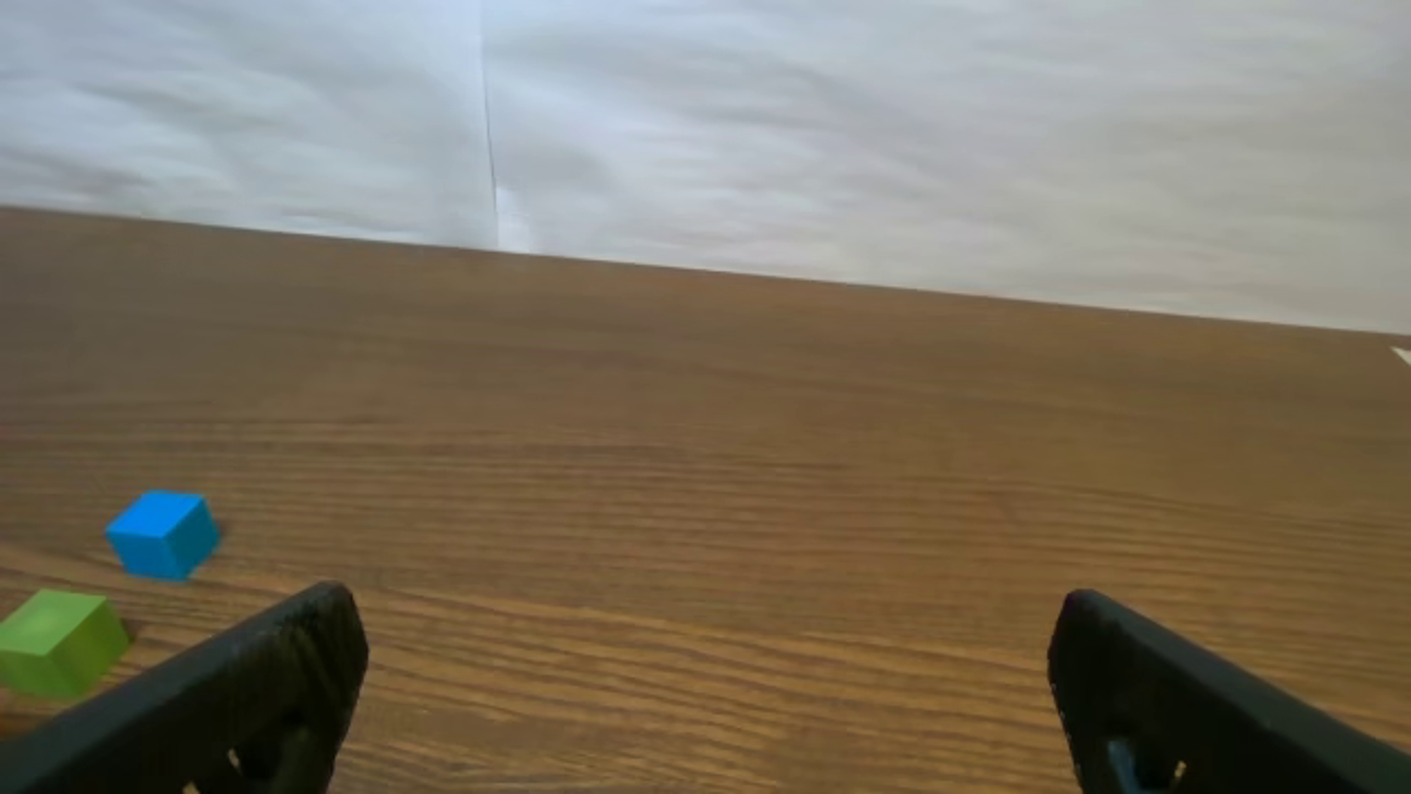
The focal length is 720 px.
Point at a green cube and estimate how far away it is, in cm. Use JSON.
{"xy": [60, 636], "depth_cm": 25.5}
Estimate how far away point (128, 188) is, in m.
0.644
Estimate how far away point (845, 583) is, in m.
0.336
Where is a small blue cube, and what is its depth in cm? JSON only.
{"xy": [164, 537], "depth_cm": 29.9}
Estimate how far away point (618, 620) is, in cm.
30.9
